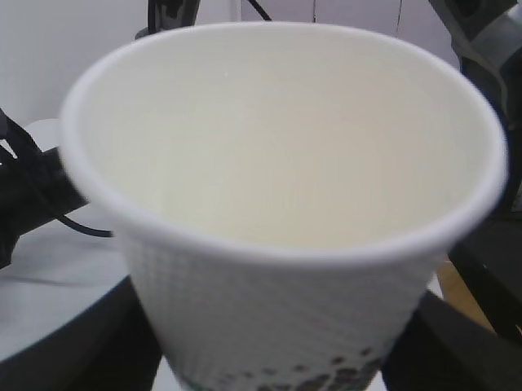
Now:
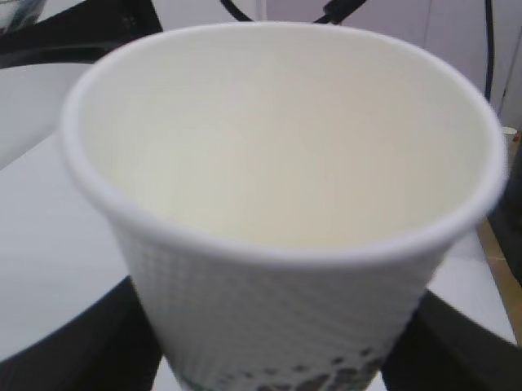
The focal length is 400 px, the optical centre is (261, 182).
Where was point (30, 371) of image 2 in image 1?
on the gripper
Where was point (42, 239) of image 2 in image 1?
out of view
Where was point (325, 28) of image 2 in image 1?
moved
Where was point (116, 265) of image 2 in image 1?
[66, 256]
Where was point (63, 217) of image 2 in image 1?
hidden
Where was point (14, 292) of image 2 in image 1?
out of view
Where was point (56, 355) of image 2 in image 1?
on the gripper
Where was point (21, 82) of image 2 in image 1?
out of view
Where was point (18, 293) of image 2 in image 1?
out of view
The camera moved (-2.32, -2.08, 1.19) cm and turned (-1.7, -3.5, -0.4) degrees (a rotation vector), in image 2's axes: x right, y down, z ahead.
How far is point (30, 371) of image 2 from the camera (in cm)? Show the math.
Match in image 1: it moves with the camera, so can't triangulate
Estimated depth ≈ 6.4 cm
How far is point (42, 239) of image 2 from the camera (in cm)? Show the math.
Match in image 1: out of view, so can't triangulate
Estimated depth ≈ 40.5 cm
